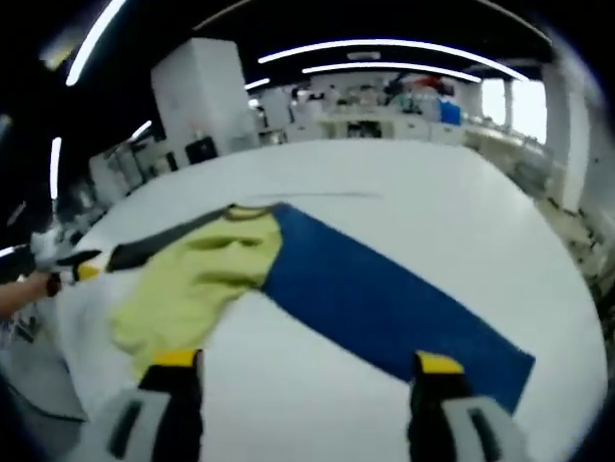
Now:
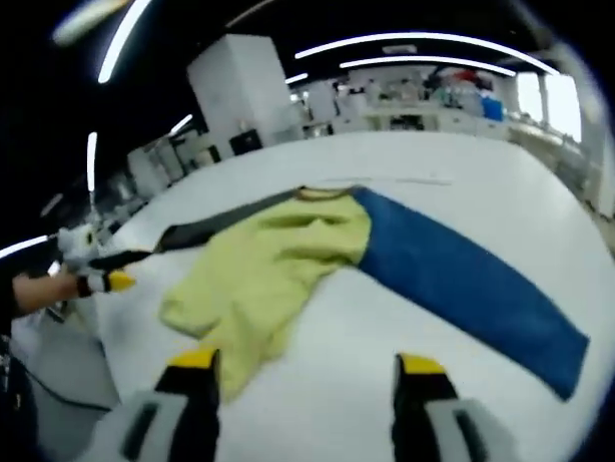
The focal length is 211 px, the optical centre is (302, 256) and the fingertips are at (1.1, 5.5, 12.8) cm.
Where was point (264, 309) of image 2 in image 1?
[179, 332]
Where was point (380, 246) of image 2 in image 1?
[285, 268]
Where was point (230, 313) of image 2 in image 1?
[154, 334]
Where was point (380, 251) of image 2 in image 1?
[284, 274]
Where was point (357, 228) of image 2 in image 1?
[267, 251]
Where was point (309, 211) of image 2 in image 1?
[228, 233]
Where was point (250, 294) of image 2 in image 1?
[171, 316]
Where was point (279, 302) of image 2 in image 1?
[191, 325]
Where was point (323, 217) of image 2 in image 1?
[239, 239]
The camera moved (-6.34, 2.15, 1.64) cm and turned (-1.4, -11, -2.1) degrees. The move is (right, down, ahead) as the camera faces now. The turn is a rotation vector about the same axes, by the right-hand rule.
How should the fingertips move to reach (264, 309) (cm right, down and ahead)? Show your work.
Match in image 1: (179, 332)
Lens distortion: too large to triangulate
Estimated depth: about 21.5 cm
Right of the camera = (x - centre x) * depth / focal length = (264 - 302) * 21.5 / 211 = -3.9 cm
Down from the camera = (y - centre y) * depth / focal length = (309 - 256) * 21.5 / 211 = 5.4 cm
Offset = (right, down, depth) - fingertips = (-3.9, 5.4, 21.5) - (1.1, 5.5, 12.8) = (-5.0, -0.1, 8.7) cm
Is that point where the fingertips would close? no
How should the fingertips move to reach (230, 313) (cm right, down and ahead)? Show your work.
Match in image 1: (154, 334)
Lens distortion: too large to triangulate
Estimated depth: about 22.2 cm
Right of the camera: about -8.1 cm
Down from the camera: about 6.4 cm
Offset = (right, down, depth) - fingertips = (-8.1, 6.4, 22.2) - (1.1, 5.5, 12.8) = (-9.2, 0.9, 9.4) cm
Is that point where the fingertips would close? no
